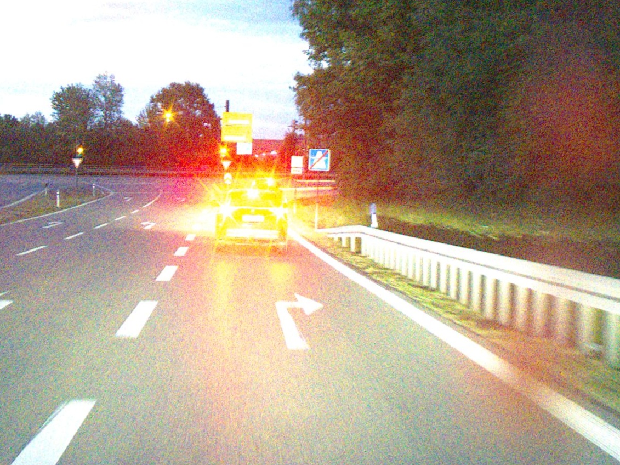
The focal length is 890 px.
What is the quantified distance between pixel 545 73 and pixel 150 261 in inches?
367

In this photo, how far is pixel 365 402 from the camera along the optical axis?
6.62 meters

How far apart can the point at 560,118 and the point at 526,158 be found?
2.61 meters

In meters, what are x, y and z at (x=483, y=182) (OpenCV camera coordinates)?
(4.35, -1.21, 22.20)

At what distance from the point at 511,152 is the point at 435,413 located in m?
14.5

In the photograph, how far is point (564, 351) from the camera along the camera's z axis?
9206mm

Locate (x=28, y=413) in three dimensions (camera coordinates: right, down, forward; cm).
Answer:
(-196, 120, 619)

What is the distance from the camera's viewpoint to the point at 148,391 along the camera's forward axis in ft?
22.7

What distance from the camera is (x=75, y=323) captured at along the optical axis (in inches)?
409

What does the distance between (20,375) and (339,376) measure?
8.87ft

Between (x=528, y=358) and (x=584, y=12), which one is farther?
(x=584, y=12)

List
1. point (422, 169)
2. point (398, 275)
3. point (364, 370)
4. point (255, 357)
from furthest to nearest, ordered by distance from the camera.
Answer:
1. point (422, 169)
2. point (398, 275)
3. point (255, 357)
4. point (364, 370)

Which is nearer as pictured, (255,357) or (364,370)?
(364,370)

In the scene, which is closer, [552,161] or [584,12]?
[584,12]

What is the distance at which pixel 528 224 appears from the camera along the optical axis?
1657 centimetres

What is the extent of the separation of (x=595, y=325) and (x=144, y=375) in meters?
5.66

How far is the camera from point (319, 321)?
10911 millimetres

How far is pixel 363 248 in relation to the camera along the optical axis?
2369 centimetres

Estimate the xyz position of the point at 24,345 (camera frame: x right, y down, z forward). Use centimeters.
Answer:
(-288, 109, 894)

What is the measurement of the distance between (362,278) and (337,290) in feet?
7.71

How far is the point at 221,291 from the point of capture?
14.2 metres

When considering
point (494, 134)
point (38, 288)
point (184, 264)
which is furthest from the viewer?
point (494, 134)

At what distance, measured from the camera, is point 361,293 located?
47.2ft
